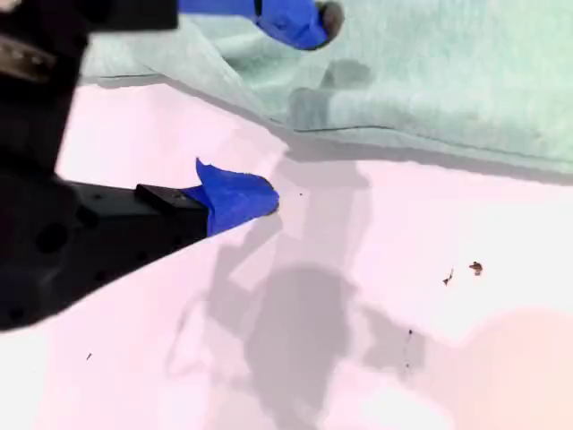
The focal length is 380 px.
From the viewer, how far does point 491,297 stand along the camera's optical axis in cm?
10.8

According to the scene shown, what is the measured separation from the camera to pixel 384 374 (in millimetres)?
116

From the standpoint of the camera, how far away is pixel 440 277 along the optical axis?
11.6cm

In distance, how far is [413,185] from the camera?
129 millimetres

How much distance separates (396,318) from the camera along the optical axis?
0.119 m

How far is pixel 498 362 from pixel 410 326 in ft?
0.078

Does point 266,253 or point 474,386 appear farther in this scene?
point 266,253

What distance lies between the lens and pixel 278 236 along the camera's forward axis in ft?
0.495

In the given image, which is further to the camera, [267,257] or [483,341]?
[267,257]

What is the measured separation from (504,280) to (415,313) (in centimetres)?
2.7

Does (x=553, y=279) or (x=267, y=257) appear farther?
(x=267, y=257)

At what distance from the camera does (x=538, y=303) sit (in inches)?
4.04

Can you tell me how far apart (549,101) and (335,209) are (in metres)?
0.074

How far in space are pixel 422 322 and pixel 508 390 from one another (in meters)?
0.026

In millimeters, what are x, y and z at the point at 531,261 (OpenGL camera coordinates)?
(61, -16, -106)

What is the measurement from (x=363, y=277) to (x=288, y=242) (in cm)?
3.4

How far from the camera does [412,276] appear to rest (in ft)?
0.396

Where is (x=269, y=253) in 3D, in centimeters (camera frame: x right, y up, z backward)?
(-1.4, -2.0, -15.1)

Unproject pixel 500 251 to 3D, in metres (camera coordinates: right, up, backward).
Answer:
(0.055, -0.014, -0.111)

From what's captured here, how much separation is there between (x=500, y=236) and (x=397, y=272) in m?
0.032

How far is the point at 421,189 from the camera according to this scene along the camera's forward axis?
0.127 m
